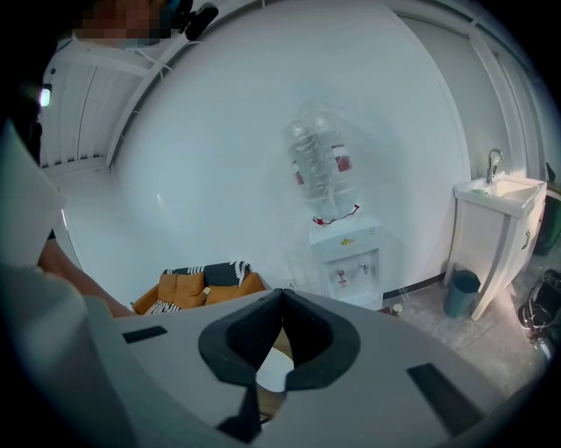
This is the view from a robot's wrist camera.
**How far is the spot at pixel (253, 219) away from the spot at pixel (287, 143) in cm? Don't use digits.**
Fifty-three centimetres.

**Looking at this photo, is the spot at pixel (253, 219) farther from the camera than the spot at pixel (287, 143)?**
Yes.

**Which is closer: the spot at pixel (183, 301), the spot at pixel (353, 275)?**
The spot at pixel (353, 275).

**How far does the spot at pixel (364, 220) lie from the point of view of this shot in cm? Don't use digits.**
Fifty-one centimetres.

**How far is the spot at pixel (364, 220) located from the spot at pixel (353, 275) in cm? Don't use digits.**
Twenty-six centimetres.

